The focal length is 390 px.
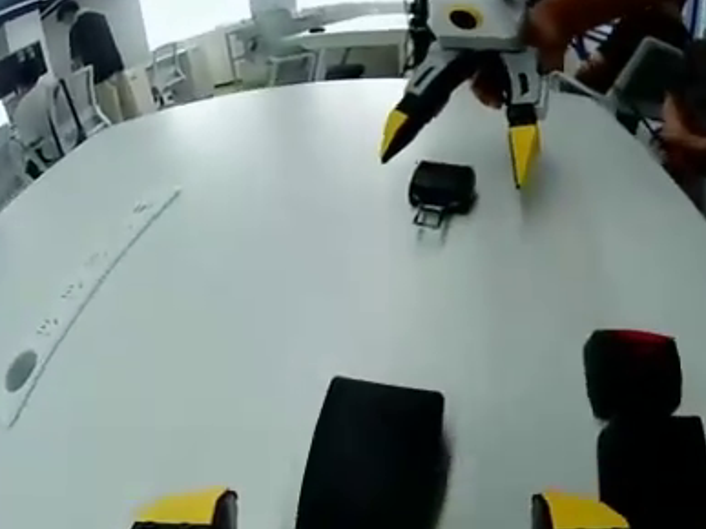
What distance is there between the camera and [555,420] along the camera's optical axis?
6.07 inches

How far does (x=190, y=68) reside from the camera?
3.652 m

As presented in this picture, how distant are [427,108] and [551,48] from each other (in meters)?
0.130

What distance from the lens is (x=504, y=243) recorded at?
258 mm

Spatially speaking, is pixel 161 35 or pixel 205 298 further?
pixel 161 35

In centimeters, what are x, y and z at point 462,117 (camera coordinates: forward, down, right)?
(46.8, -19.6, 13.9)

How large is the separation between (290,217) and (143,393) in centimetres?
17.7

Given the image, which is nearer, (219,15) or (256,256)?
(256,256)

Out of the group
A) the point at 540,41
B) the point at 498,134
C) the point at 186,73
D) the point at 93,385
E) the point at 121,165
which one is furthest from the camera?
the point at 186,73

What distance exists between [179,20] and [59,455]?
5.103m

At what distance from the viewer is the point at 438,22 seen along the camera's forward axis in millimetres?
269

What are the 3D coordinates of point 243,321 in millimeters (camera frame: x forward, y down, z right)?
(226, 34, -67)

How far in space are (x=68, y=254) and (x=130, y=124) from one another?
54.2 cm

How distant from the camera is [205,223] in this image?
0.324 metres

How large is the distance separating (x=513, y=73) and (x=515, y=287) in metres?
0.182

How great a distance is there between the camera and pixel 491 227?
27.5 cm

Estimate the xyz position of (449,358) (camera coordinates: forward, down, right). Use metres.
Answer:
(0.191, 0.048, 0.050)

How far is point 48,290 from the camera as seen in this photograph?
28.6 centimetres

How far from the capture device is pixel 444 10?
25.3cm

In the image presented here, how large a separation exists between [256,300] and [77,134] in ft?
8.474

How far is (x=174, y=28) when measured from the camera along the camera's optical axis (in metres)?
3.743

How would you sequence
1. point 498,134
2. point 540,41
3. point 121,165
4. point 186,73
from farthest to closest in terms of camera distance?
1. point 186,73
2. point 121,165
3. point 498,134
4. point 540,41

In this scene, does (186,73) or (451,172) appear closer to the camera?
(451,172)
